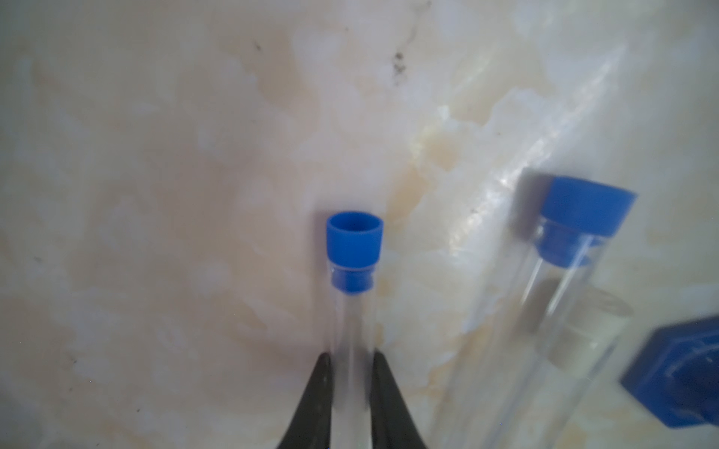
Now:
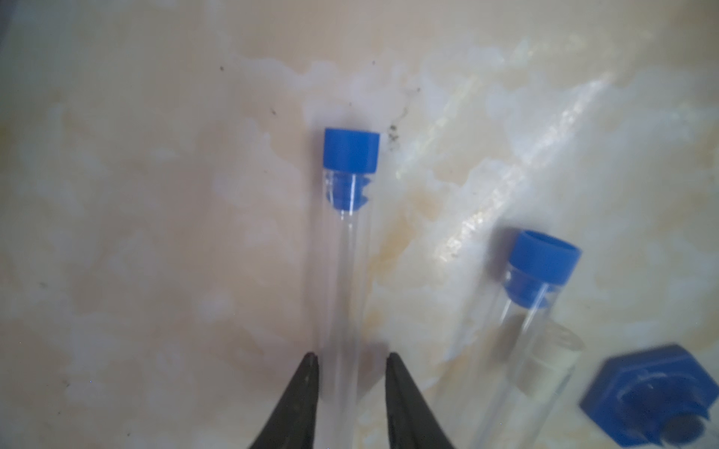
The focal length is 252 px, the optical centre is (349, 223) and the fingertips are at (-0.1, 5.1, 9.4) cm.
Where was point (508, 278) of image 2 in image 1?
[540, 233]
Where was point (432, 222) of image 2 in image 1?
[448, 171]
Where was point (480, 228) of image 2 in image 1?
[505, 177]
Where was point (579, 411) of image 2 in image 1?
[621, 387]
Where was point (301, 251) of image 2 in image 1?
[300, 214]
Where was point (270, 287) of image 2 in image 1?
[268, 255]
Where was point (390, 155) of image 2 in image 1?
[396, 91]
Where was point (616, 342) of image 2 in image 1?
[669, 307]
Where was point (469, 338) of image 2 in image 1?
[491, 307]
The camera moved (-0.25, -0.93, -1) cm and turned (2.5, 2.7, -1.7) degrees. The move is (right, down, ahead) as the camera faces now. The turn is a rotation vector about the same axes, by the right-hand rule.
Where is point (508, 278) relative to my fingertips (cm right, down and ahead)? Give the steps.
Match in image 1: (540, 233)
Lens distortion: small, but non-square pixels can throw off triangulation
Depth ≈ 8.0 cm
Right of the camera = (x − centre x) × depth / focal length = (508 − 349) × 8.0 / 252 = 5.0 cm
Down from the camera = (y − centre y) × depth / focal length = (278 − 223) × 8.0 / 252 = 1.7 cm
Offset = (right, down, depth) − fingertips = (5.0, 1.7, 8.0) − (-0.1, 5.1, 9.4) = (5.1, -3.4, -1.4) cm
Between the fingers? no
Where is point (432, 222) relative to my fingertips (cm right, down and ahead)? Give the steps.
Match in image 1: (448, 171)
Lens distortion: small, but non-square pixels can throw off triangulation
Depth ≈ 8.3 cm
Right of the camera = (x − centre x) × depth / focal length = (432 − 349) × 8.3 / 252 = 2.7 cm
Down from the camera = (y − centre y) × depth / focal length = (222 − 223) × 8.3 / 252 = 0.0 cm
Offset = (right, down, depth) − fingertips = (2.7, 0.0, 8.3) − (-0.1, 5.1, 9.4) = (2.8, -5.1, -1.1) cm
Between the fingers? no
